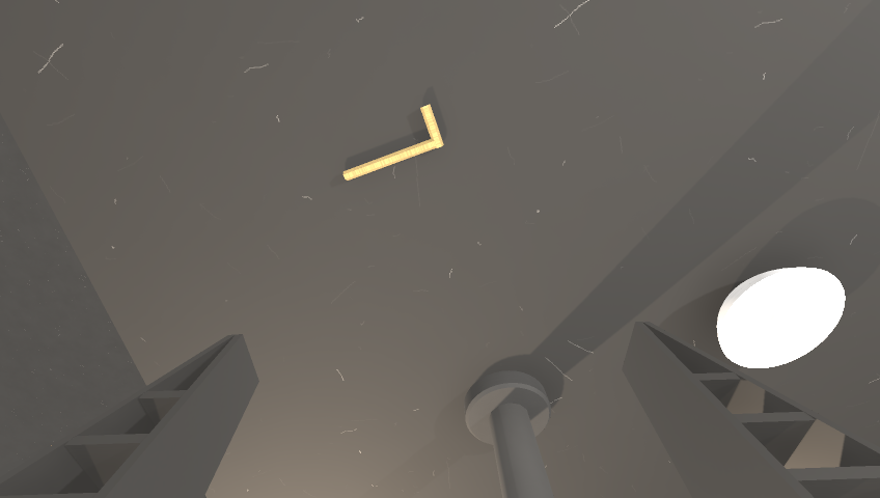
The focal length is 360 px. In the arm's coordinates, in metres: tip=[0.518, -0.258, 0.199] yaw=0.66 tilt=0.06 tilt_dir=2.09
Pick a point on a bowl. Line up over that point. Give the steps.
Bowl: pixel (779, 315)
Going straight down, the gripper lands at: (432, 169)
Offset right in the image ≈ 0.332 m
Offset up in the image ≈ -0.149 m
Image right, in the arm's axes = (cos(yaw), sin(yaw)) = (cos(0.66), sin(0.66)) = (0.790, 0.613)
Image up, in the arm's axes = (-sin(yaw), cos(yaw)) = (-0.613, 0.790)
Move = offset right · image right + offset up · image up = 0.332 · (0.790, 0.613) + (-0.149) · (-0.613, 0.790) = (0.354, 0.086) m
New position = tip + move = (0.518, -0.258) + (0.354, 0.086) = (0.872, -0.172) m
Length of the move = √(0.354² + 0.086²) = 0.364 m
Already lined up (within 0.02 m)? 0.364 ≥ 0.02, so no
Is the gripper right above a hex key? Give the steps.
Hex key: pixel (403, 153)
Going straight down, the gripper lands at: (432, 169)
Offset right in the image ≈ -0.022 m
Offset up in the image ≈ 0.014 m
Image right, in the arm's axes = (cos(yaw), sin(yaw)) = (cos(0.66), sin(0.66)) = (0.790, 0.613)
Image up, in the arm's axes = (-sin(yaw), cos(yaw)) = (-0.613, 0.790)
Move = offset right · image right + offset up · image up = -0.022 · (0.790, 0.613) + 0.014 · (-0.613, 0.790) = (-0.026, -0.002) m
New position = tip + move = (0.518, -0.258) + (-0.026, -0.002) = (0.492, -0.260) m
Length of the move = √((-0.026)² + (-0.002)²) = 0.026 m
Lined up (within 0.02 m)? 0.026 ≥ 0.02, so no
